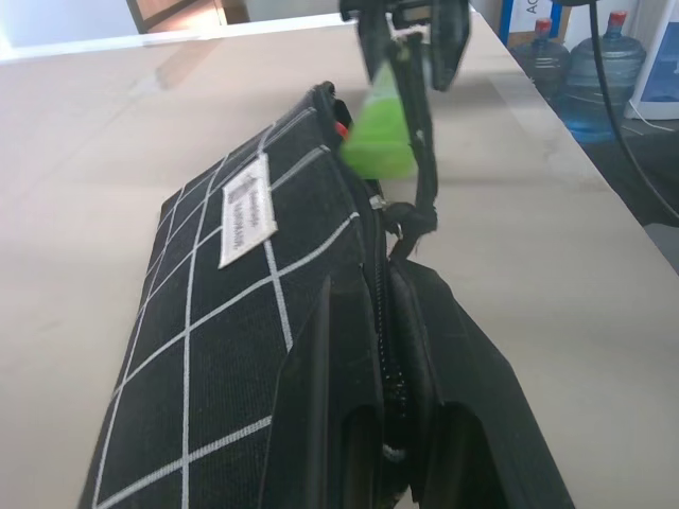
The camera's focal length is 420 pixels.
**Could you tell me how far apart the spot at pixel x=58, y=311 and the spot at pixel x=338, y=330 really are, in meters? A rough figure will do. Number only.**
0.23

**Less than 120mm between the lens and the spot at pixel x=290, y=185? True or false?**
False.

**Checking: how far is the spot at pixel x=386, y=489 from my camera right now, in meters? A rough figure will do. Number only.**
0.06

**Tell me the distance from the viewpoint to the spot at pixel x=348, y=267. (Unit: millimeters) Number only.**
86

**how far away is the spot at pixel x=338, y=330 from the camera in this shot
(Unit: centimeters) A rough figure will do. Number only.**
7

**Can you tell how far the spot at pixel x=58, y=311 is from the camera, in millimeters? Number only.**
237

